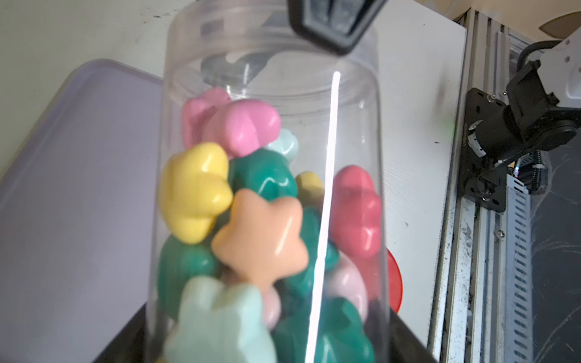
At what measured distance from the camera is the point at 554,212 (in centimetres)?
48.9

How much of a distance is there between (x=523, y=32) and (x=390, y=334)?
0.779 metres

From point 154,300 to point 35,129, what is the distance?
1.198ft

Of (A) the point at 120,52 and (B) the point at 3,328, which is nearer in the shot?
(B) the point at 3,328

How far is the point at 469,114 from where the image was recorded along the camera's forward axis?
1.642 feet

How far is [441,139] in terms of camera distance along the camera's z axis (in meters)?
0.480

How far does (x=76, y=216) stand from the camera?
30.2 centimetres

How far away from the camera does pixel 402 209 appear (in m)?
0.421

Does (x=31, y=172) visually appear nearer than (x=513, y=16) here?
Yes

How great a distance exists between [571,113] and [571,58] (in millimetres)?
59

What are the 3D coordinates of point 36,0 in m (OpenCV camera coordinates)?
(-0.349, -0.232, 0.361)

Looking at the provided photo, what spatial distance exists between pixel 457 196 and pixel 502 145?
89 mm

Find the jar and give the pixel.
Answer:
[271, 159]

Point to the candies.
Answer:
(256,237)

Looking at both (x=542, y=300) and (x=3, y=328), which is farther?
(x=542, y=300)

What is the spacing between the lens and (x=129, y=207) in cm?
31.9

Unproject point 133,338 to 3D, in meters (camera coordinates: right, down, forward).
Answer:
(-0.040, 0.037, 0.077)

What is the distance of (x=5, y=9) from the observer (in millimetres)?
345

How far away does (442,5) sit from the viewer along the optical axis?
0.625 meters
